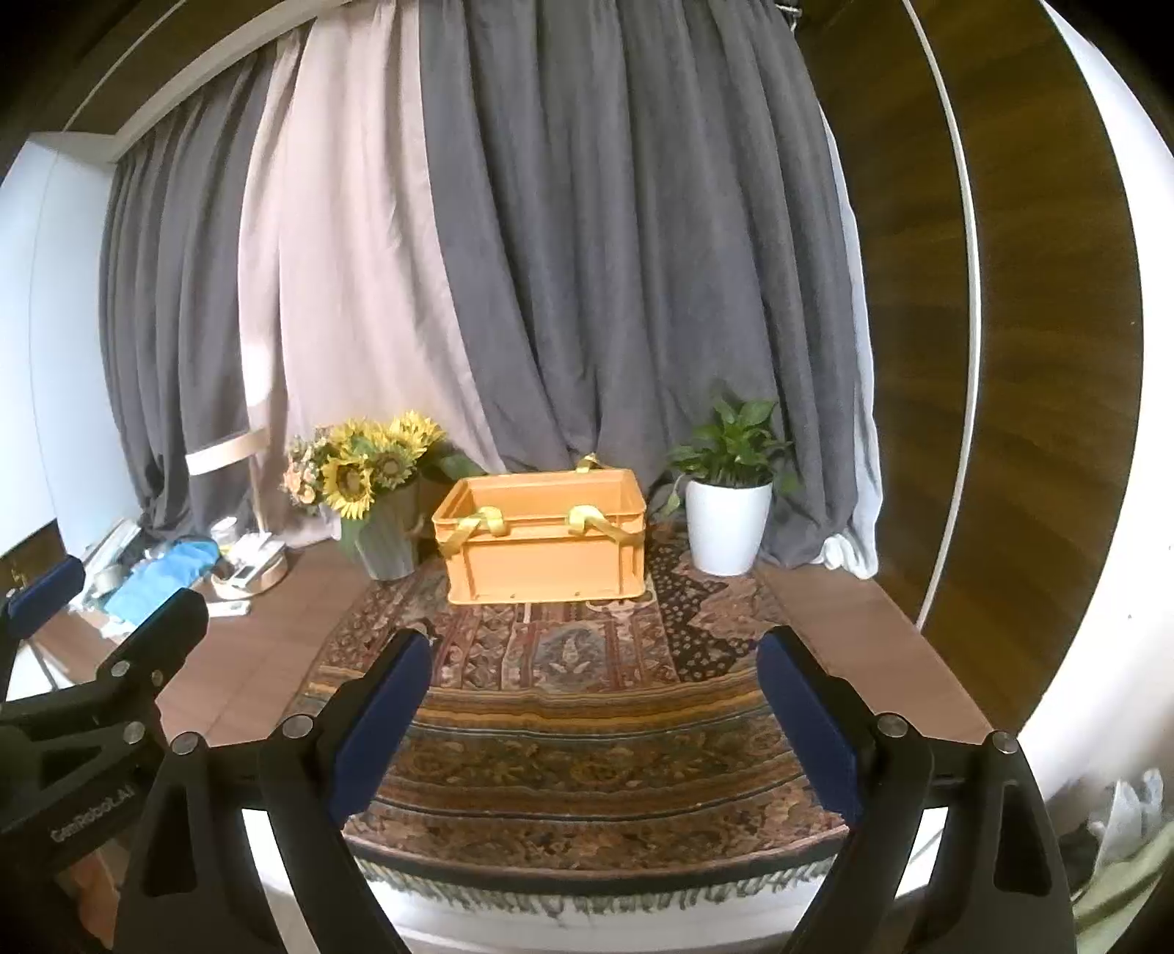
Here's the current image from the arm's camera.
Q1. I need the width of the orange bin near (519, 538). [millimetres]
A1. 282 millimetres.

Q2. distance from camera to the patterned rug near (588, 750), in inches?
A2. 15.8 inches.

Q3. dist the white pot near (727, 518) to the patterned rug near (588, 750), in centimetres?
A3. 39.6 centimetres.

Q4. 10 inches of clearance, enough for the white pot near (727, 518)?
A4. Yes.

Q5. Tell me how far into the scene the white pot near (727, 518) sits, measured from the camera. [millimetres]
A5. 658 millimetres.

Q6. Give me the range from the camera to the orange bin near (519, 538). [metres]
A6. 0.606 metres.

